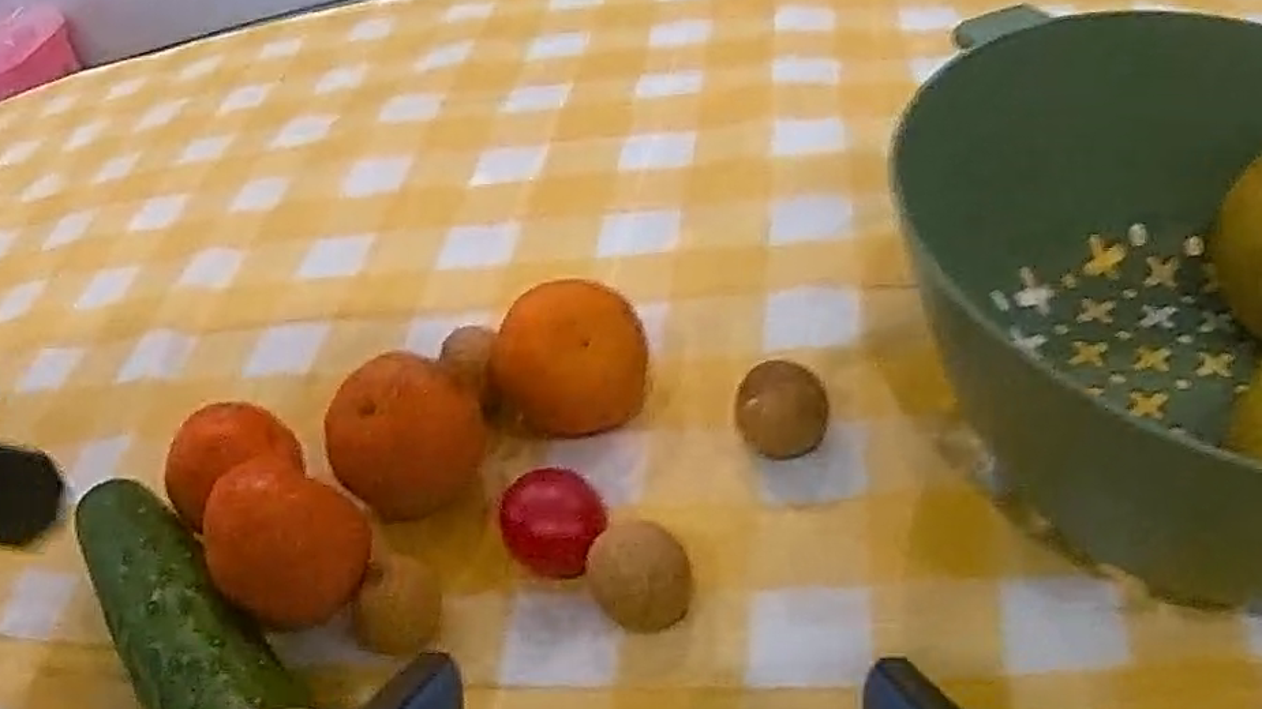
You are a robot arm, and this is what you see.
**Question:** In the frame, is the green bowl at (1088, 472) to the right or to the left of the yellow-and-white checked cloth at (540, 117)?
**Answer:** Right.

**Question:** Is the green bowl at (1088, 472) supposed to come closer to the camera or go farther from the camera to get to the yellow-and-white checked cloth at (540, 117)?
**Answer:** Farther.

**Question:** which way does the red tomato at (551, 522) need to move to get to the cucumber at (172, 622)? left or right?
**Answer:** Left.

